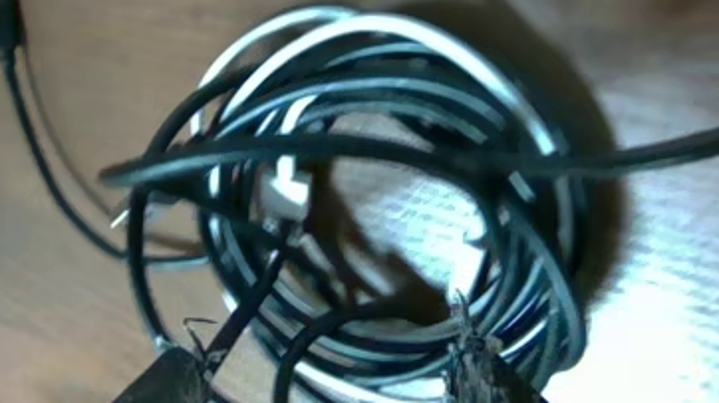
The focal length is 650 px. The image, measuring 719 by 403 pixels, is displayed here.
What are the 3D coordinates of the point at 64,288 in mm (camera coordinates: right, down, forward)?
(-130, 39, 276)

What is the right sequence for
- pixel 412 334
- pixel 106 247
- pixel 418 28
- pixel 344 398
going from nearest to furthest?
1. pixel 418 28
2. pixel 412 334
3. pixel 344 398
4. pixel 106 247

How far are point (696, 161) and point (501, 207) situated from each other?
40 mm

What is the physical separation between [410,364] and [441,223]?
0.123 feet

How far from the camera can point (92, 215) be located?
9.80 inches

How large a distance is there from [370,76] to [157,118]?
97 mm

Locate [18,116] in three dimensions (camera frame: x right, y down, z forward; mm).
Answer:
(-137, -34, 246)

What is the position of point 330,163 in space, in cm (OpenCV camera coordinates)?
(-0.9, -1.1, 18.4)

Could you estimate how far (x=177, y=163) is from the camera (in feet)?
0.498

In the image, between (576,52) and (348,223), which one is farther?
(348,223)

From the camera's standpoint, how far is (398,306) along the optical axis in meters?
0.187

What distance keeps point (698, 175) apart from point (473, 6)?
0.060 metres

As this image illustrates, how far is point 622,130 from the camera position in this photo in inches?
5.63

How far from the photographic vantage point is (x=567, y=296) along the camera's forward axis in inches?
5.42

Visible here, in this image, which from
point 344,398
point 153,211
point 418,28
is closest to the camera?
point 418,28

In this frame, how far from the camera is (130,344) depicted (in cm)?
26.4

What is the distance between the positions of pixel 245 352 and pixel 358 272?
0.063 m

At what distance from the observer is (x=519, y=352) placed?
0.152 meters

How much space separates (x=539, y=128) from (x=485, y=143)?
1.2 cm

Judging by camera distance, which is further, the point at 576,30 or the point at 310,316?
the point at 310,316

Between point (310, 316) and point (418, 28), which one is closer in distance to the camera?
point (418, 28)

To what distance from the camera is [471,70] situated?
0.455ft

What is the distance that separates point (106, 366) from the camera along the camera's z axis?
0.278 meters
